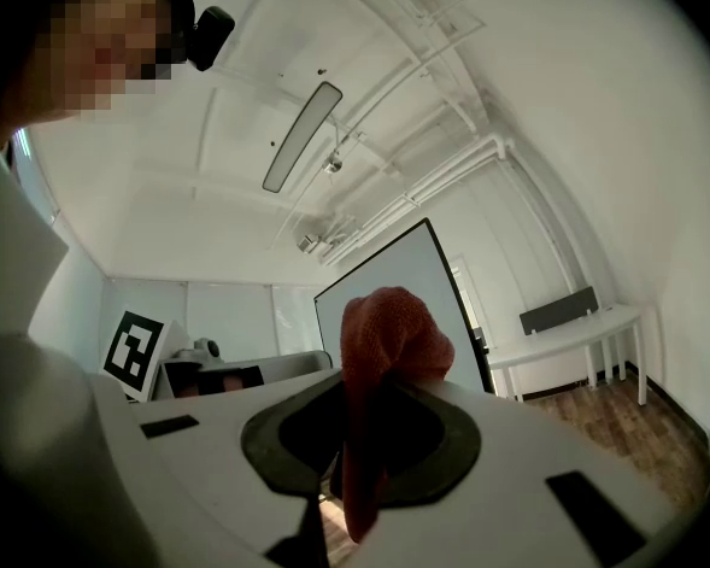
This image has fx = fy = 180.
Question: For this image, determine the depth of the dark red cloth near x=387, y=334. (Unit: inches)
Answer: Around 3.7 in.

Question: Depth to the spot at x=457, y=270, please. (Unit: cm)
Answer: Maybe 209.9 cm.

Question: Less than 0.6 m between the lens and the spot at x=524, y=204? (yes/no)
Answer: No

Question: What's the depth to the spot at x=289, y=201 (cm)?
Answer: Approximately 299.2 cm.

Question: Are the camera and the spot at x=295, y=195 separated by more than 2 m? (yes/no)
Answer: Yes

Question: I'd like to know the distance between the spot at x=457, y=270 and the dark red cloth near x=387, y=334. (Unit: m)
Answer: The distance is about 2.383 m.

